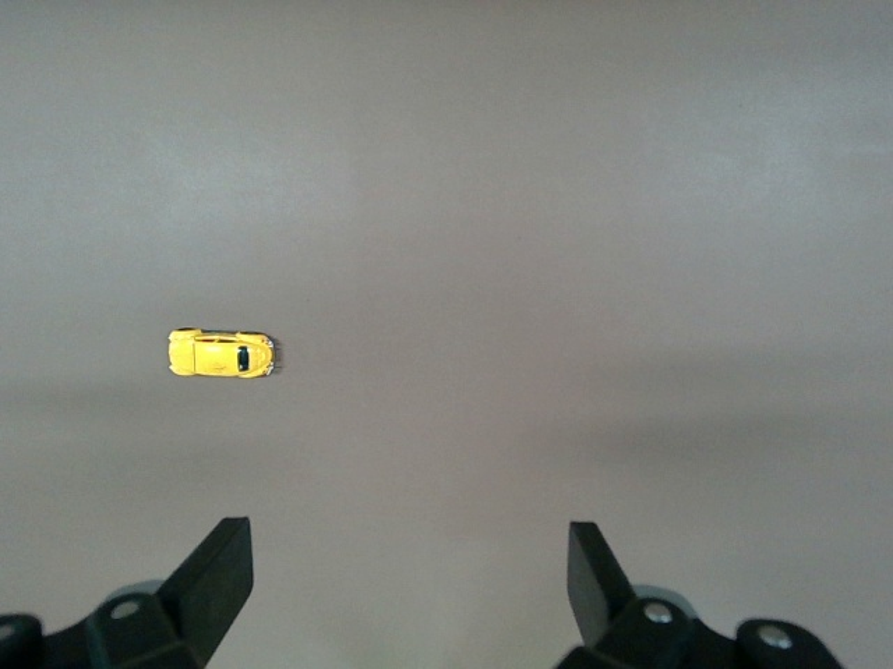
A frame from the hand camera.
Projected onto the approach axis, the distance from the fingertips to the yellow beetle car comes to 38 centimetres.
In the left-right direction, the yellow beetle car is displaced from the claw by 23 centimetres to the left.
